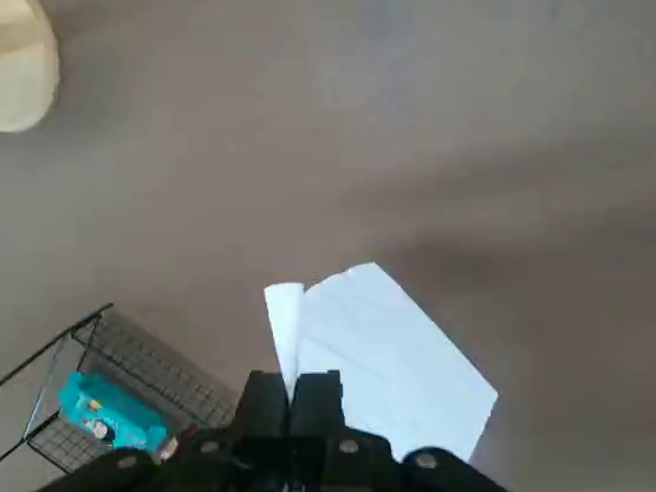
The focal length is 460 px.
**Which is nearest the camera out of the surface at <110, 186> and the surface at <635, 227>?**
surface at <635, 227>

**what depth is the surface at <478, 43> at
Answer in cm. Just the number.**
33.7

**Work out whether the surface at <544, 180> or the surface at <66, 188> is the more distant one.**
surface at <66, 188>

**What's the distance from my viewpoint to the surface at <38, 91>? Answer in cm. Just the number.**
43.7

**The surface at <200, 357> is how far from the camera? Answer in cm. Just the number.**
48.7

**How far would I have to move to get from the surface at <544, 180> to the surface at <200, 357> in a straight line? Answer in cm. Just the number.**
37.3

